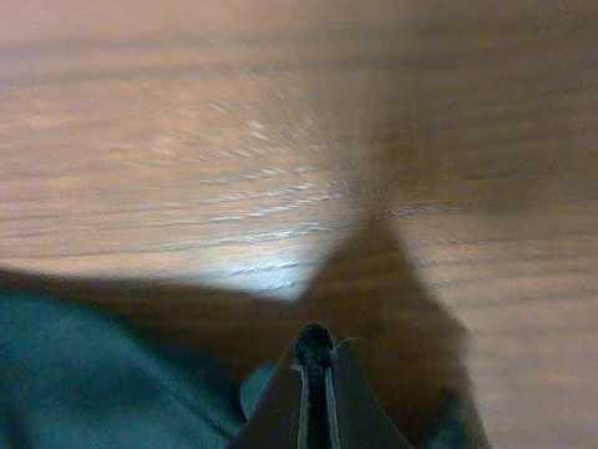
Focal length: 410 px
Input: Seen from the camera, which is farther off, the spot at 322,351 or the spot at 596,41?
Output: The more distant is the spot at 596,41.
Input: Depth reading at the spot at 131,101?
Output: That's 15.3cm.
Input: I want to know how far the spot at 391,161 is from the camera.
Output: About 13.6cm from the camera.
Input: Give the 3D distance separating the spot at 322,351 and the spot at 596,41.
Output: It comes to 12.3cm.
